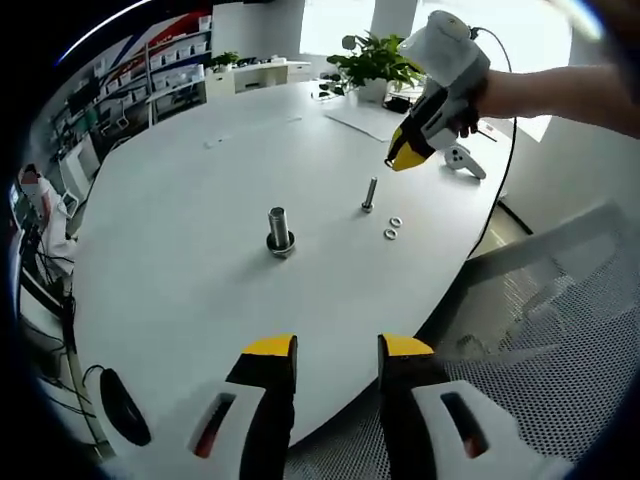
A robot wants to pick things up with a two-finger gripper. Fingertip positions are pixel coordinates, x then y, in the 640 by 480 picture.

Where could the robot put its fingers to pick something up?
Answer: [[365, 187], [376, 204]]

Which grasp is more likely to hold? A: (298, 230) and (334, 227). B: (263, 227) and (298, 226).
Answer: B

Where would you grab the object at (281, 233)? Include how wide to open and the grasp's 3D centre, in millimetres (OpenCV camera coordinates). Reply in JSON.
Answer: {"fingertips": [[263, 234], [296, 228]], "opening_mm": 41, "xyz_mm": [-64, -14, 243]}

